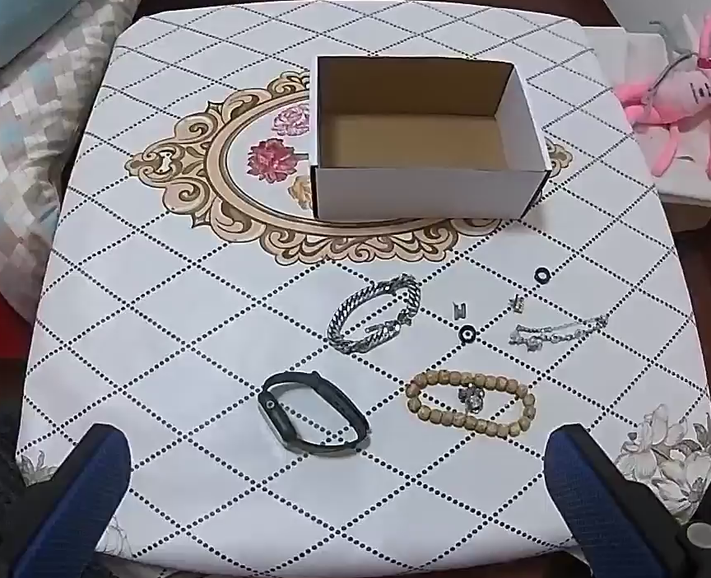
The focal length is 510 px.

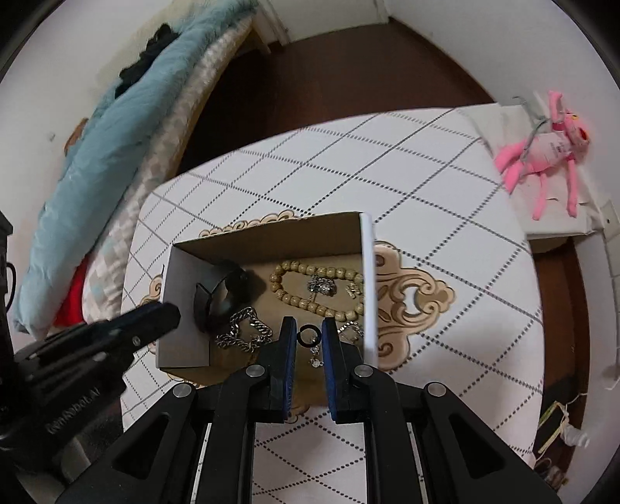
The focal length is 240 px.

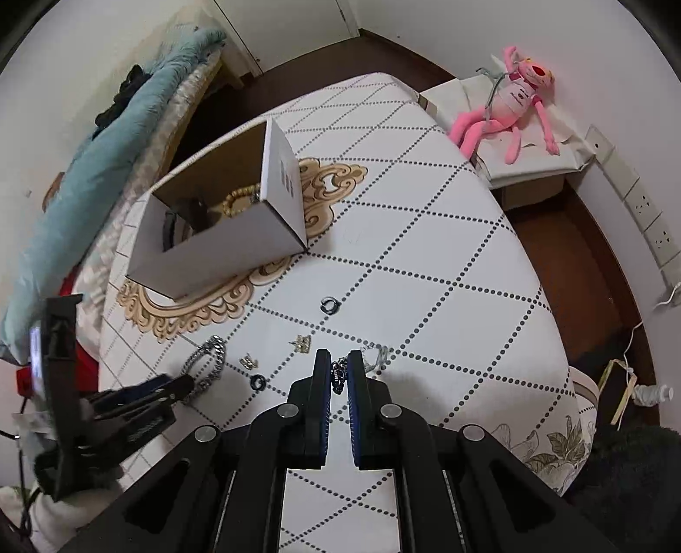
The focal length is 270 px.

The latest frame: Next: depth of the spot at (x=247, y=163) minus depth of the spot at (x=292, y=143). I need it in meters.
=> -0.044
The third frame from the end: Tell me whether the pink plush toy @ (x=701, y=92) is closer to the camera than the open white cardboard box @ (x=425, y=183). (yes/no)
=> No
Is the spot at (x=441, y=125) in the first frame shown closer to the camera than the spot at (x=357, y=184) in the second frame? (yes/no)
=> No
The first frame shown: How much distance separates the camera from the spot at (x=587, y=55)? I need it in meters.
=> 0.512
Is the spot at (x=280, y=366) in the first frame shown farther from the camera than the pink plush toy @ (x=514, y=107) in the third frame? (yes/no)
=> No
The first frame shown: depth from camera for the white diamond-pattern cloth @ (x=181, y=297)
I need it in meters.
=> 0.376
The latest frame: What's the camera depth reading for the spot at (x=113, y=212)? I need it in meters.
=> 0.452
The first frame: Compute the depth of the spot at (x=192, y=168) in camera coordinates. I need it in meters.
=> 0.424
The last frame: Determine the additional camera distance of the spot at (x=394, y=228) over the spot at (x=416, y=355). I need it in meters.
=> 0.044
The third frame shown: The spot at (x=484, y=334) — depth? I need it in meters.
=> 0.160
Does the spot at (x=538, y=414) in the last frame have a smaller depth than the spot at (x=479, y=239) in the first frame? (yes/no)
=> Yes
